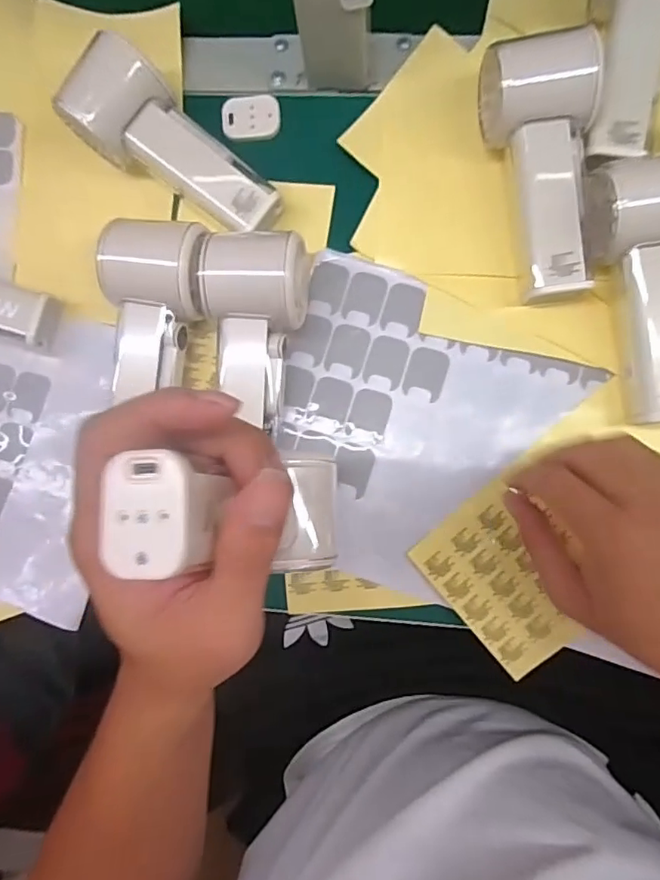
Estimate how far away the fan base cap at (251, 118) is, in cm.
37.5
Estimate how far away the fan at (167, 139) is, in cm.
34.7
